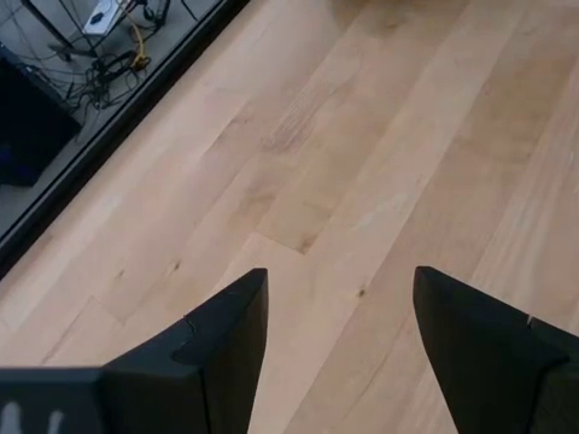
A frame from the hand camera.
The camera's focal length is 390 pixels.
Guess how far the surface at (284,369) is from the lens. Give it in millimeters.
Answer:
The camera is 217 millimeters from the surface at (284,369).
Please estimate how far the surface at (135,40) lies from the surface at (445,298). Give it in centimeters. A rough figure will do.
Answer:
Straight line: 327 centimeters.
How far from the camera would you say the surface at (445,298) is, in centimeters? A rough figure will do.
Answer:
About 8 centimeters from the camera.
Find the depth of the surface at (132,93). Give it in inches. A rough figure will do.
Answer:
The surface at (132,93) sits about 16 inches away.
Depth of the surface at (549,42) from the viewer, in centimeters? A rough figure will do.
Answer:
27 centimeters, roughly.
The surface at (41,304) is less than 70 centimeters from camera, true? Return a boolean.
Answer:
True
